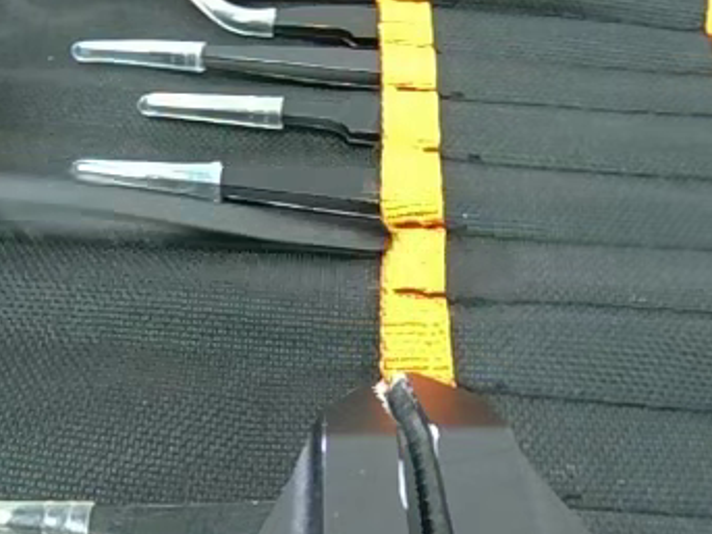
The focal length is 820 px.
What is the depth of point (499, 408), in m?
0.115
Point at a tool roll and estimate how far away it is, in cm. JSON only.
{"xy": [592, 269], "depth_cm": 12.9}
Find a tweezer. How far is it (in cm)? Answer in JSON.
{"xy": [347, 115], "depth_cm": 15.0}
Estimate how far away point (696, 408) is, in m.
0.116
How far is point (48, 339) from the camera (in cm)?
12.0
